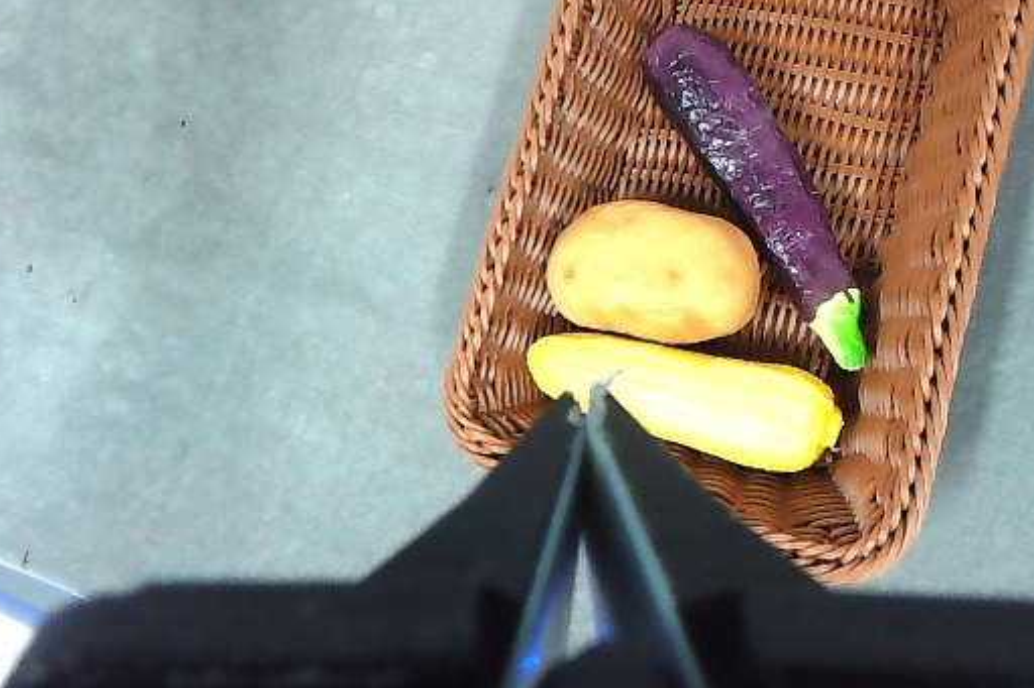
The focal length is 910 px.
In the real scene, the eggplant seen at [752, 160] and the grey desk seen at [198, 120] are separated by 12.7 in, point to point.
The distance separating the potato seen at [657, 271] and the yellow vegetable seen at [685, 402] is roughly 2.2 in.
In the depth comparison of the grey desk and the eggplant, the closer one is the eggplant.
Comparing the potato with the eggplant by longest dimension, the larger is the eggplant.
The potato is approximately 2.2 in in width.
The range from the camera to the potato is 14.3 in.
